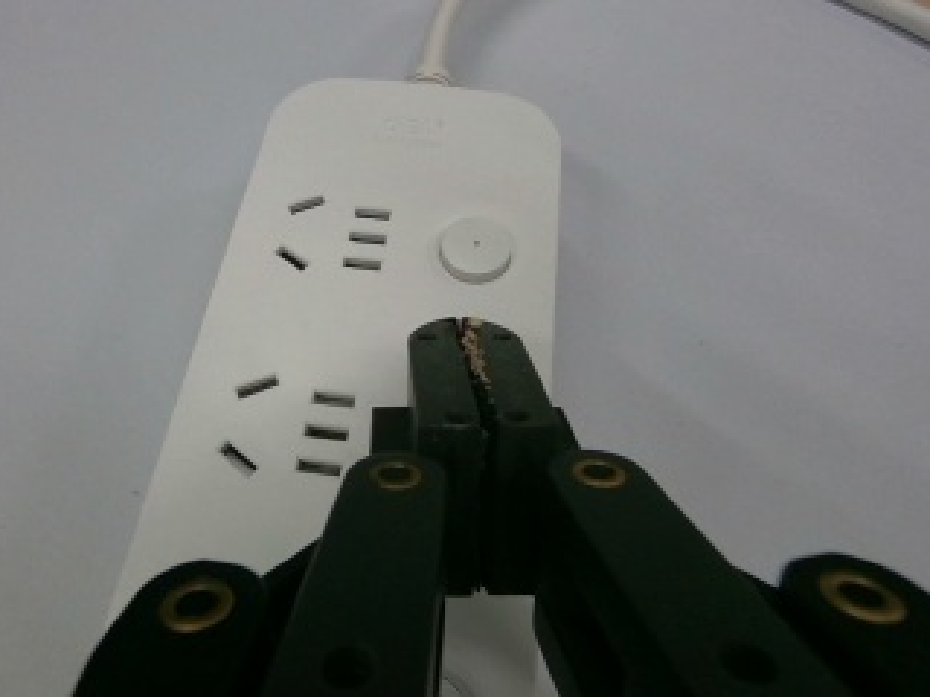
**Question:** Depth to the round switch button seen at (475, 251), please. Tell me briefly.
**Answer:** The round switch button seen at (475, 251) is at a depth of 12.5 cm.

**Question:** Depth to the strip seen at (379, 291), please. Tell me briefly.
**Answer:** The strip seen at (379, 291) is at a depth of 12.3 cm.

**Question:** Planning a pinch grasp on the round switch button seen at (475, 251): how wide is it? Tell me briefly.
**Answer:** The round switch button seen at (475, 251) has a width of 1.4 cm.

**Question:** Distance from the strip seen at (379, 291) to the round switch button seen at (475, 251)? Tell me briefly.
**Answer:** The round switch button seen at (475, 251) and the strip seen at (379, 291) are 2.1 cm apart.

